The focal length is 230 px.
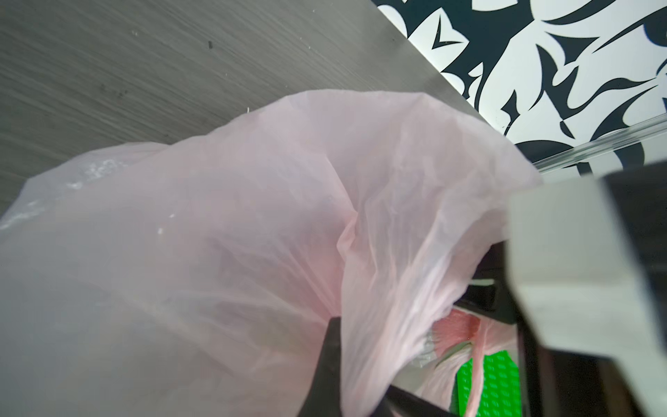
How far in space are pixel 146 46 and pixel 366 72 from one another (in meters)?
0.29

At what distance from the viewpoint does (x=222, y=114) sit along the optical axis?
0.729 feet

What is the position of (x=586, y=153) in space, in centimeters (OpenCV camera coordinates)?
(76.9, -13.4, 73.2)

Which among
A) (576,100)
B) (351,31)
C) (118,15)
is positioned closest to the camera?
(118,15)

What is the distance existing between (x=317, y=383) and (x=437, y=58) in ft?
2.21

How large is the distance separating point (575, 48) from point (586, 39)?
21 mm

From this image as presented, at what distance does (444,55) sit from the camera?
0.57 m

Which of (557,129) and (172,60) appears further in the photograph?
(557,129)

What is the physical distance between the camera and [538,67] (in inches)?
22.30

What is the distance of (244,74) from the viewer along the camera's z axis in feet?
0.82

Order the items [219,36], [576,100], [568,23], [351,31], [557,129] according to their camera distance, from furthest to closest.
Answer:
1. [557,129]
2. [576,100]
3. [568,23]
4. [351,31]
5. [219,36]

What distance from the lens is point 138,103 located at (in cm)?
18.5

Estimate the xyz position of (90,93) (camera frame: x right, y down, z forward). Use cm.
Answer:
(-18.3, -7.1, 16.9)

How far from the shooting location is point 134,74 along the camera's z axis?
0.19 meters

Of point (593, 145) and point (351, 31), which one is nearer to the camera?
point (351, 31)

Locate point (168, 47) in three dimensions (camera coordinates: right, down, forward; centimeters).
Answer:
(-15.8, -12.8, 21.1)

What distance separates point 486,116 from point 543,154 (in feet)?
0.95

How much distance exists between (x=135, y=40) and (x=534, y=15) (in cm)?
68.4

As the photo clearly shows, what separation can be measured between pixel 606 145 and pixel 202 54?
1.05 m

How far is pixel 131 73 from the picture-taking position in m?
0.19

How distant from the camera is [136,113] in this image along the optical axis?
7.16 inches

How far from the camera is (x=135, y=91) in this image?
0.19 metres

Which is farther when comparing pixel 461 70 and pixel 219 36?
pixel 461 70
